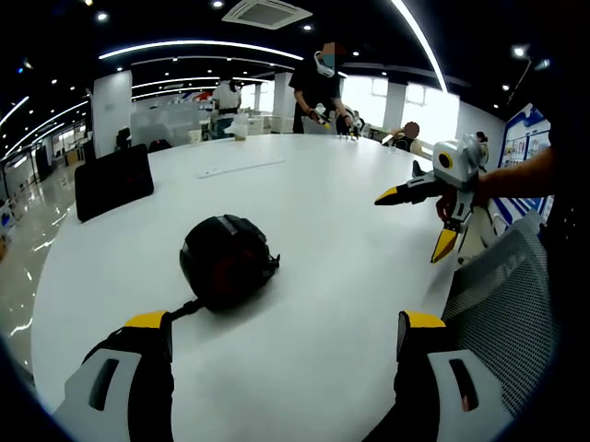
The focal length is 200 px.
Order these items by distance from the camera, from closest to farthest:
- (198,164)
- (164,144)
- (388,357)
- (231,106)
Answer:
(388,357) → (198,164) → (164,144) → (231,106)

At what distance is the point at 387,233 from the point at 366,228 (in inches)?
1.73

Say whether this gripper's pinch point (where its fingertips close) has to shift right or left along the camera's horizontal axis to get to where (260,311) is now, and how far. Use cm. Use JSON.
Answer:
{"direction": "left", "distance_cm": 3.6}

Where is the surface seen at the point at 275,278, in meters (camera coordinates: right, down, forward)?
(-0.019, 0.066, 0.233)

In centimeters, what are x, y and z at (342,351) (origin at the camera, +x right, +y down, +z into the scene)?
(5.1, 12.5, 15.8)

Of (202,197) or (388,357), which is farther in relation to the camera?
(202,197)

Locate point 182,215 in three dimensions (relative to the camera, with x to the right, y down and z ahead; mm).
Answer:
(-206, -18, 331)

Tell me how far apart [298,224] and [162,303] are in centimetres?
24.5

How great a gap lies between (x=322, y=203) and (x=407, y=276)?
236mm

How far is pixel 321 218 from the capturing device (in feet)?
1.180

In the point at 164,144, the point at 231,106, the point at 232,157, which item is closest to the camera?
the point at 232,157

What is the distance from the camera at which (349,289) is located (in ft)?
0.736

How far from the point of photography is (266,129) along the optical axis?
5967mm

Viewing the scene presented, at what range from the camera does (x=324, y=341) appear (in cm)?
16.7

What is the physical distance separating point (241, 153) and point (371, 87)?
5.983m

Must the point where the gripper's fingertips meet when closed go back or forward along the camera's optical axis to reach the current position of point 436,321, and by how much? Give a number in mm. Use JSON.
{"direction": "back", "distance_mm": 44}

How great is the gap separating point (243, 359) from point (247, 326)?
37 millimetres

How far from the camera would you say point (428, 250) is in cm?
29.9

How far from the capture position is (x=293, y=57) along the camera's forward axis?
401.0 cm

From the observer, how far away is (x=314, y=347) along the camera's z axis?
161mm

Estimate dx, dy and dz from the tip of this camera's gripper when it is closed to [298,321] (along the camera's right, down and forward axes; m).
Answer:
(0.004, 0.043, 0.070)

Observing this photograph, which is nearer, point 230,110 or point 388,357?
point 388,357

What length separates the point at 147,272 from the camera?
0.209m

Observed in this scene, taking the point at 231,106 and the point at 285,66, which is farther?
the point at 285,66

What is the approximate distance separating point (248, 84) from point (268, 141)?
6594mm

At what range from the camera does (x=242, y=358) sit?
14.5 cm

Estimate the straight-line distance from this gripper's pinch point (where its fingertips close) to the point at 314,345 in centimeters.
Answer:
7.9
